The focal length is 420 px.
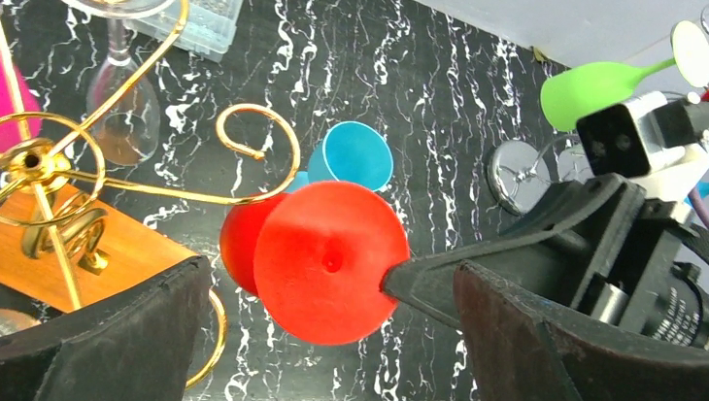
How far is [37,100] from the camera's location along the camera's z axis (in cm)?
47.5

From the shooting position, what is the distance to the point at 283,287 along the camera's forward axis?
181mm

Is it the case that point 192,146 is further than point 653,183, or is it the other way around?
point 192,146

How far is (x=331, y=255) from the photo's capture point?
19.4 cm

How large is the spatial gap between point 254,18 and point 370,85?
20.8 cm

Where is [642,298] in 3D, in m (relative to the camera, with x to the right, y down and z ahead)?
(0.123, 0.042, 0.182)

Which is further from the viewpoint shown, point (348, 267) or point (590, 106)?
point (590, 106)

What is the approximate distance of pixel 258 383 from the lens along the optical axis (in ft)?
1.665

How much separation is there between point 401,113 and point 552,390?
668 millimetres

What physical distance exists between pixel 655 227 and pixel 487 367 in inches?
5.02

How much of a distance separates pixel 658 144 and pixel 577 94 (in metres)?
0.398

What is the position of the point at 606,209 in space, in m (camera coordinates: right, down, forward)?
(0.117, 0.004, 0.200)

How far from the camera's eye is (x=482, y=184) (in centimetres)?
76.7

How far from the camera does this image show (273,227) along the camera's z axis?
18.1 cm

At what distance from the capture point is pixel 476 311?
12.6 centimetres

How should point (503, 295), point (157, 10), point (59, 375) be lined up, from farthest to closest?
point (157, 10)
point (503, 295)
point (59, 375)

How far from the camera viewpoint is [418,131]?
2.389 feet

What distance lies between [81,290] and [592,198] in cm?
47.6

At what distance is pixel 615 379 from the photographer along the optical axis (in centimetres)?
6.5

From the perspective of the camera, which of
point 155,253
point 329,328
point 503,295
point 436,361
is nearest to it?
point 503,295

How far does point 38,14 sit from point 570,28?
0.917m

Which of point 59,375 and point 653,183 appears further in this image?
point 653,183

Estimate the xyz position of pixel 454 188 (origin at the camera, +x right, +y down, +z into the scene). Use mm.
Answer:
(171, -19, 734)
